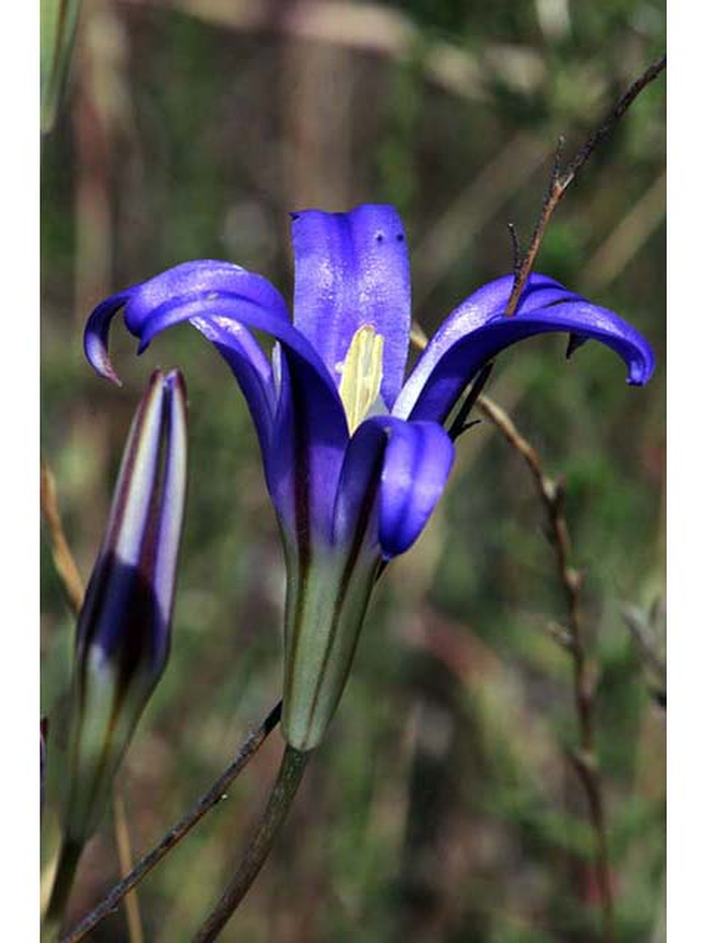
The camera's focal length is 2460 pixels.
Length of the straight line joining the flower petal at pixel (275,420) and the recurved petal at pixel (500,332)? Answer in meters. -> 0.016 meters
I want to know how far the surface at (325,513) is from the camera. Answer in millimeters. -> 157 millimeters
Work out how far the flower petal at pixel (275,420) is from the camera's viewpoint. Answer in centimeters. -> 15.8 centimeters
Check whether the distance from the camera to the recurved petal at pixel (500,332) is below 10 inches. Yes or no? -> yes
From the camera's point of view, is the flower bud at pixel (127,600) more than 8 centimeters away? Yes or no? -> yes
